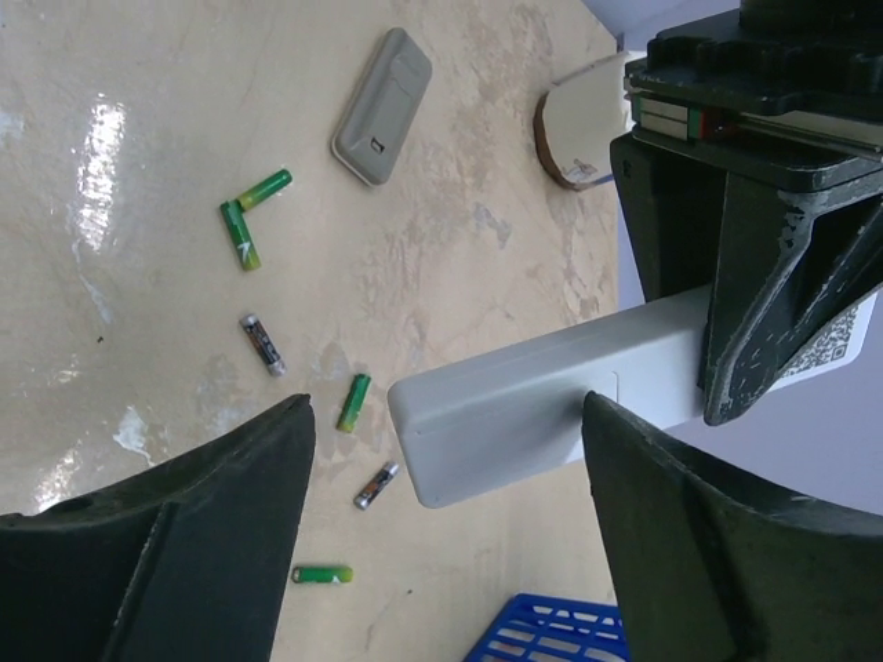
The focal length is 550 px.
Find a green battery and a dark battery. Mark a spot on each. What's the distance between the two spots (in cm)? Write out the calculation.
Green battery: pixel (353, 403), depth ≈ 38.6 cm
Dark battery: pixel (250, 323), depth ≈ 33.3 cm
Gap in the image plane ≈ 7.7 cm
Depth gap = 38.6 - 33.3 = 5.3 cm
Distance = √(gap in the image plane² + depth gap²) = √(7.7² + 5.3²) = 9.3 cm
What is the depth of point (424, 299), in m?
0.45
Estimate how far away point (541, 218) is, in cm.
59.0
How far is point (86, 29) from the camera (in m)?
0.28
